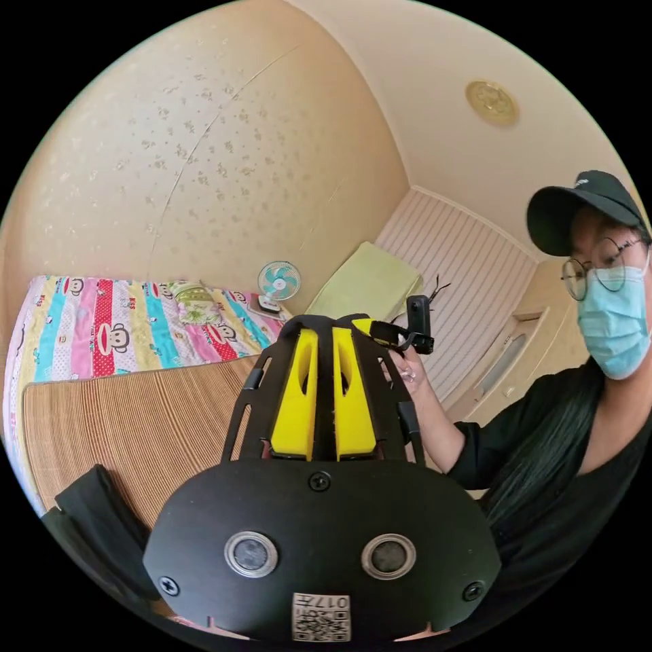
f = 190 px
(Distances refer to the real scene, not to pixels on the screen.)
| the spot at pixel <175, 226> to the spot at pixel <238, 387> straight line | 1.00 metres |
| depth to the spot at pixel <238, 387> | 0.79 metres |
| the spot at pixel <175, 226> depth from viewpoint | 0.80 metres |
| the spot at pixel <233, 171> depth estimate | 0.81 metres |
